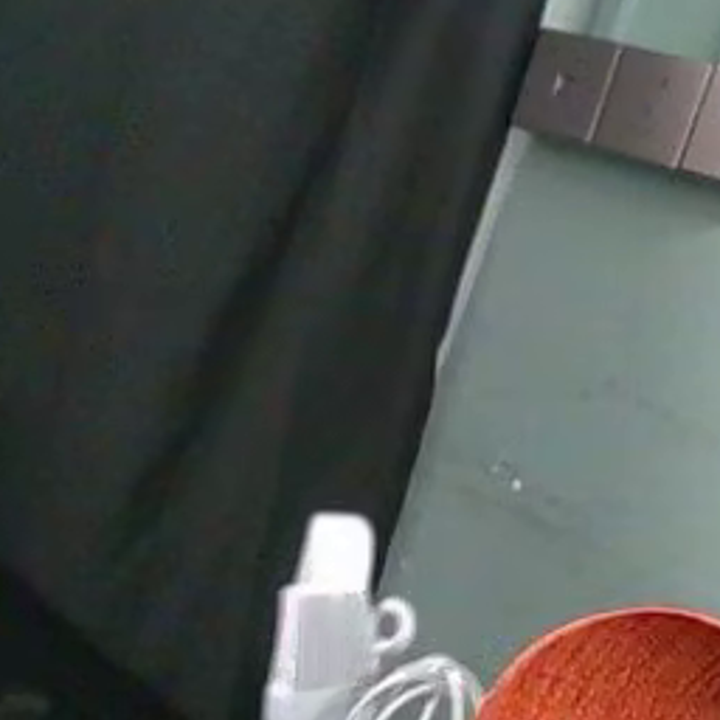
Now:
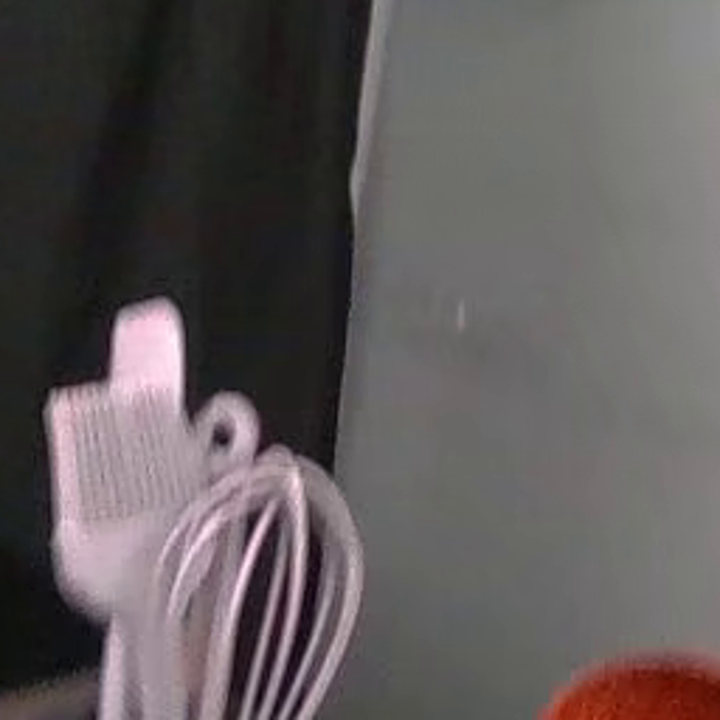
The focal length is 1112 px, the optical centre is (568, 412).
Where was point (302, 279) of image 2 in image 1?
[380, 430]
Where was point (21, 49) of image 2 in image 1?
[187, 204]
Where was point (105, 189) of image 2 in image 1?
[228, 328]
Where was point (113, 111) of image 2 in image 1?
[250, 264]
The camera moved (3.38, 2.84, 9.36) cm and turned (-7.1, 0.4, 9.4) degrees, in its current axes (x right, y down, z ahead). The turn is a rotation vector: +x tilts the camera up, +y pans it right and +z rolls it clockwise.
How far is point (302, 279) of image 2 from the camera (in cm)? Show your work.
Same point in image 1: (380, 430)
Lens distortion: small
Corrected for the turn = (380, 430) rotated by (7.1, -0.4, -9.4) degrees = (365, 324)
Parallax in x = 365 - 302 = 63 px
Pixels from centre = 365 - 568 = -203 px
Depth = (focal length * move right - pixels from centre * move ahead) / parallax = (1112 * 3.38 - (-203) * 9.36) / 63 = (3758.56 - (-1900.08)) / 63 = 5658.64 / 63 = 89.8 cm
